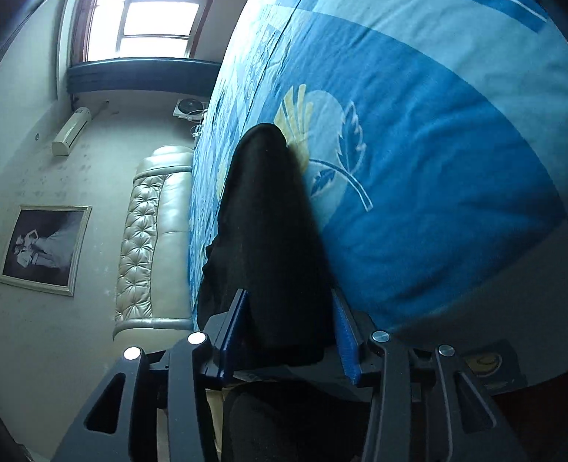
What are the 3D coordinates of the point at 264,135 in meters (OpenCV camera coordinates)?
(-0.015, -0.069, 0.154)

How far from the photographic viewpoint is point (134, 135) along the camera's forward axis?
6.808ft

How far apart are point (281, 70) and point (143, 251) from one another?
150.3cm

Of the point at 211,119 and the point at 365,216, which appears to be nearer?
the point at 365,216

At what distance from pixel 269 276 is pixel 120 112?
3459mm

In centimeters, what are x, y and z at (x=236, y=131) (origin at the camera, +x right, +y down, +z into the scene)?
(-8.3, -17.4, 36.6)

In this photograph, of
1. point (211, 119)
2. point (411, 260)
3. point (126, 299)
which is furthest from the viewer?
point (126, 299)

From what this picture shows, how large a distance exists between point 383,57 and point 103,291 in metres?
1.926

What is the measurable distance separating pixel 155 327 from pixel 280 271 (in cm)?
130.0

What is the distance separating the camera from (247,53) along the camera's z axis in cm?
39.9

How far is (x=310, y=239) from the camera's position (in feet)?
0.447

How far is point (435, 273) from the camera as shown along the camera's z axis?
0.212ft

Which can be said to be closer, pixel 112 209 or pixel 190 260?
pixel 190 260

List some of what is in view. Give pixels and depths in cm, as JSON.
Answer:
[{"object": "pants", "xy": [272, 226], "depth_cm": 12.2}, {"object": "padded cream headboard", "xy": [154, 230], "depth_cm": 141.3}]

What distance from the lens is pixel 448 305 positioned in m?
0.060

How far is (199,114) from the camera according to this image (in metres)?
2.336

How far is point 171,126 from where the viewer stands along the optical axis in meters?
2.313

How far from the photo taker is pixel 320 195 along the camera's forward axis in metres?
0.129
